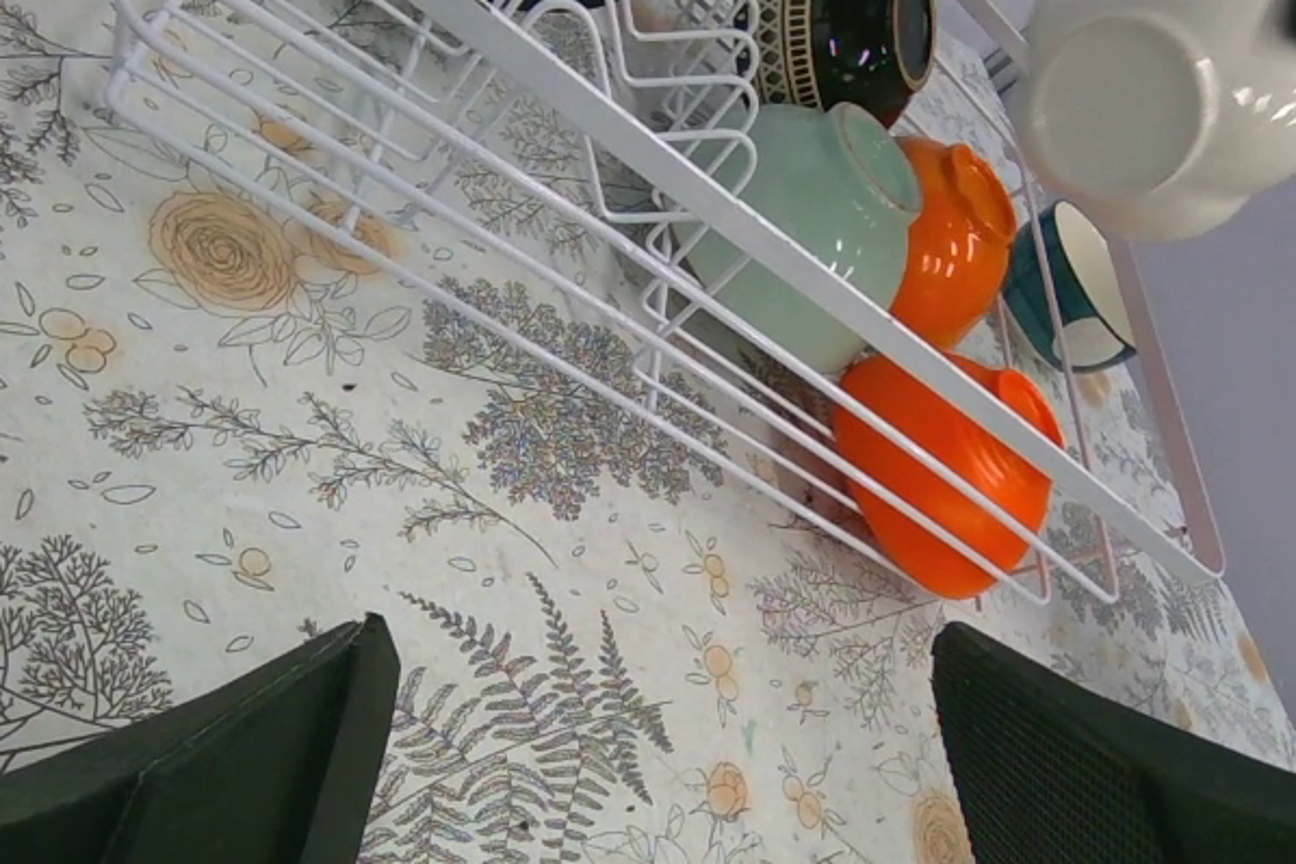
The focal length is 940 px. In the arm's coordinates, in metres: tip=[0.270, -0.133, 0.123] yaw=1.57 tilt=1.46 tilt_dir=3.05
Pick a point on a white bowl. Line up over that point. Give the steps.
White bowl: at (1167, 105)
Going straight down, the gripper lands at: (356, 786)
Gap right in the picture ≈ 0.123 m
Gap up in the picture ≈ 0.173 m
Picture right, in the arm's axes = (cos(yaw), sin(yaw)) = (cos(1.57), sin(1.57)) = (0.001, 1.000)
Picture up, in the arm's axes = (-sin(yaw), cos(yaw)) = (-1.000, 0.001)
Move = gap right × picture right + gap up × picture up = 0.123 × (0.001, 1.000) + 0.173 × (-1.000, 0.001) = (-0.173, 0.123) m
Goal = tip + move = (0.270, -0.133) + (-0.173, 0.123) = (0.097, -0.010) m
Length of the move = √((-0.173)² + 0.123²) = 0.212 m
Lined up before moving (within 0.02 m)? 0.212 ≥ 0.02, so no
